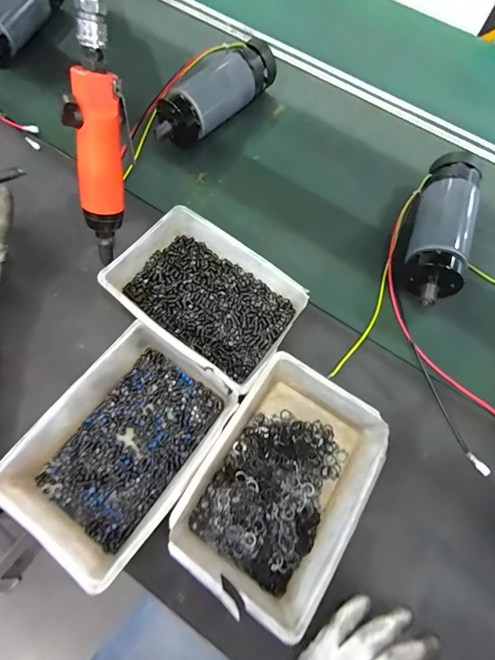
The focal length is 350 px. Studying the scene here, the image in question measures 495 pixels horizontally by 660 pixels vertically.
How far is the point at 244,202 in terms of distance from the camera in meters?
0.526

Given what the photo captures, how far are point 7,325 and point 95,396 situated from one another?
0.157 metres

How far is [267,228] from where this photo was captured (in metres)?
0.523

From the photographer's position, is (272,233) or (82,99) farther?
(272,233)

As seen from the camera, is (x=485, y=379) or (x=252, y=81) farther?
(x=252, y=81)

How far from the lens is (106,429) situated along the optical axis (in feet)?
1.225

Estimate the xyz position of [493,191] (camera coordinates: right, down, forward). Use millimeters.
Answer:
(376, -213, 540)

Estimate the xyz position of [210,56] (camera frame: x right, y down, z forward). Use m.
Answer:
(-0.056, -0.420, 0.542)

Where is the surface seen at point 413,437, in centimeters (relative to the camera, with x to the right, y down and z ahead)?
(18.5, 12.0, 39.2)

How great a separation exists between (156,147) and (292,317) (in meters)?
0.342

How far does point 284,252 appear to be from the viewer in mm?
524

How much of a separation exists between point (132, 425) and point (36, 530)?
0.119 metres

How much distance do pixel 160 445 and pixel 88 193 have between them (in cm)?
27.1

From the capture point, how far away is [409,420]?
0.400 m

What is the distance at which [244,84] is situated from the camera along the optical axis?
1.816ft

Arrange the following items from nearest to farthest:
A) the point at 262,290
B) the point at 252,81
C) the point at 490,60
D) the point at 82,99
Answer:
1. the point at 82,99
2. the point at 262,290
3. the point at 252,81
4. the point at 490,60

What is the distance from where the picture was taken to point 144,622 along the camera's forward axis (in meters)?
0.448

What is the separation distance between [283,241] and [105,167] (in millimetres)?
265

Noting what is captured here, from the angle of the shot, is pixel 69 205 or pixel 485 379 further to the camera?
pixel 69 205

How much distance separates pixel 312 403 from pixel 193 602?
226mm

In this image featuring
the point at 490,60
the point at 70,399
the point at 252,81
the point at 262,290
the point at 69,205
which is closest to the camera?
the point at 70,399

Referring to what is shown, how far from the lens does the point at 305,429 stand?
1.265 feet

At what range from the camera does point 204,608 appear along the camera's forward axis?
33.3 cm
